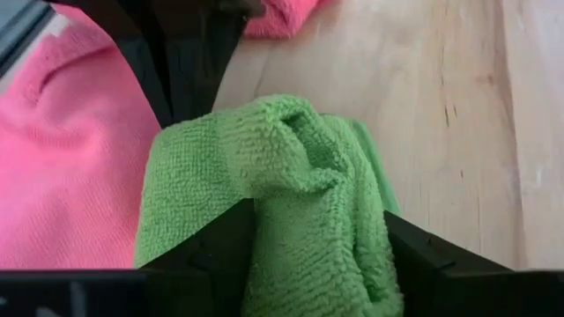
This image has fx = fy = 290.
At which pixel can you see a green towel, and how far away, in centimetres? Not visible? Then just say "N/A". x=300, y=202, 8.9 cm
